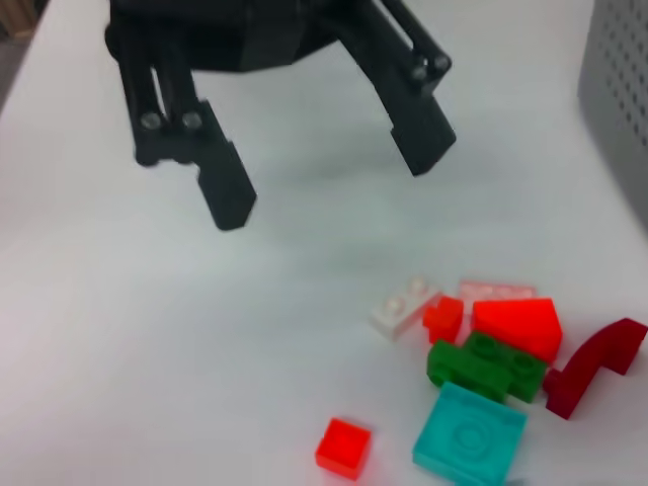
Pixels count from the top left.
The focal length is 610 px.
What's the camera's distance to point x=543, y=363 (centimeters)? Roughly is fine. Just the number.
24
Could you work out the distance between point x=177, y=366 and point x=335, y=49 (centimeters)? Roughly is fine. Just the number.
27
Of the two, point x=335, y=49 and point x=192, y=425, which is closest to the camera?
point x=192, y=425
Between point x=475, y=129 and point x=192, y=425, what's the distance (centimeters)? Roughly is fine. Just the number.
23
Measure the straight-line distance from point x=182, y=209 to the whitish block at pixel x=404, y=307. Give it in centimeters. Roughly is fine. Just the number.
14
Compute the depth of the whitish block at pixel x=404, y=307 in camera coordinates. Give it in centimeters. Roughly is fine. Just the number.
26
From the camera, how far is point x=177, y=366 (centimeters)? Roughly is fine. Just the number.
26
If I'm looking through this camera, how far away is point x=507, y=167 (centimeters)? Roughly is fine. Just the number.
34
